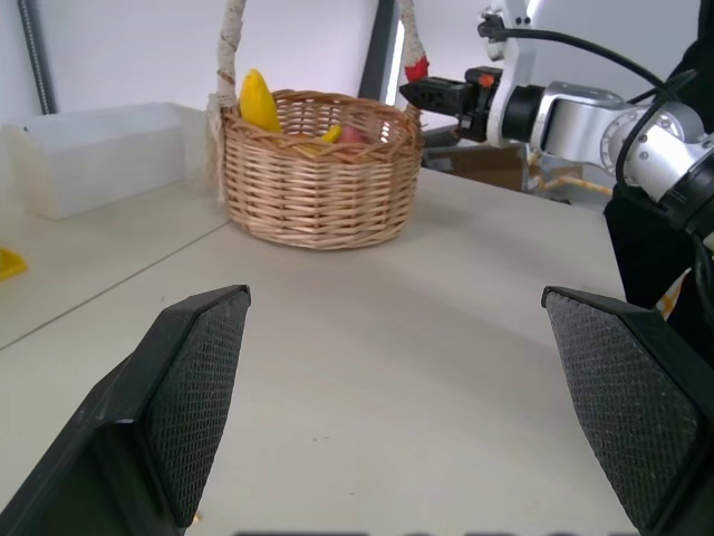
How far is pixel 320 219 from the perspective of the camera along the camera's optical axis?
40.6 centimetres

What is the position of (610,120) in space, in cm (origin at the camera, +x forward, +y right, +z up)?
(33.2, 19.3, 11.3)

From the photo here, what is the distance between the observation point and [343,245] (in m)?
0.426

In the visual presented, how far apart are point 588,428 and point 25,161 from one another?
50.5cm

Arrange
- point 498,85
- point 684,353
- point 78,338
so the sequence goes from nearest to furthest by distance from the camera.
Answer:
point 684,353 < point 78,338 < point 498,85

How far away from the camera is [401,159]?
1.374 feet

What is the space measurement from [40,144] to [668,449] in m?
0.482

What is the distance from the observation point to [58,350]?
0.913 ft

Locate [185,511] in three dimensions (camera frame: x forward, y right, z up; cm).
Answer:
(6.9, -2.7, -3.8)

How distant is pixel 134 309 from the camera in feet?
1.054

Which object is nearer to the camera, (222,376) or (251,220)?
(222,376)

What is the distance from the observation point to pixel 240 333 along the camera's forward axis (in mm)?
98

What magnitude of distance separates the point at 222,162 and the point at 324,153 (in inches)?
4.31

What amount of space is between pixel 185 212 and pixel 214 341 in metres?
0.414

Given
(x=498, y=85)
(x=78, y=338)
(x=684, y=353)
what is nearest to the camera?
(x=684, y=353)

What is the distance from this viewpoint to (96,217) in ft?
1.422

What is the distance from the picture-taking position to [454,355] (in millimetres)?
321

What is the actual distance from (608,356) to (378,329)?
25.9 cm

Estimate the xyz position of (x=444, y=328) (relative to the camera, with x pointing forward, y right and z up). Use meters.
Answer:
(0.346, 0.069, -0.047)

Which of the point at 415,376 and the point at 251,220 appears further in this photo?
the point at 251,220

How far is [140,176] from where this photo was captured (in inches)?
18.94

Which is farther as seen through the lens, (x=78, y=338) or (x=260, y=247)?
(x=260, y=247)

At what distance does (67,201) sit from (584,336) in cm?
47.1
